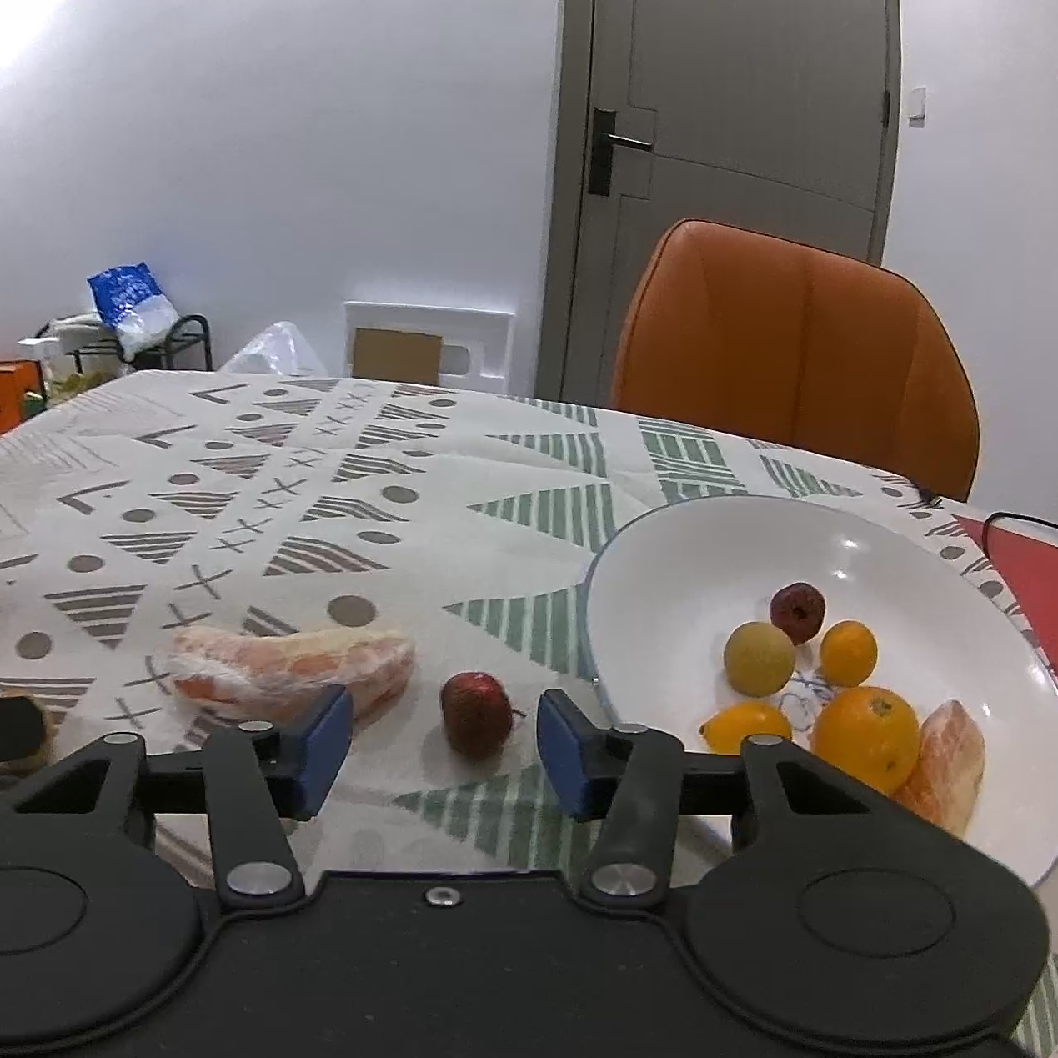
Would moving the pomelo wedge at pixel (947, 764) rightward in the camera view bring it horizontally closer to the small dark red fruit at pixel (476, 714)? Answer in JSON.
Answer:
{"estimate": "no"}
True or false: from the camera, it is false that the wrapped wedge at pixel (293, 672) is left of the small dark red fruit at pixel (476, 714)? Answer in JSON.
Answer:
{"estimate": "false"}
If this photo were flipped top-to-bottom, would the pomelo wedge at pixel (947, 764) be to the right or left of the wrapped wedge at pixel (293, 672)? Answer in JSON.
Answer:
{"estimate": "right"}
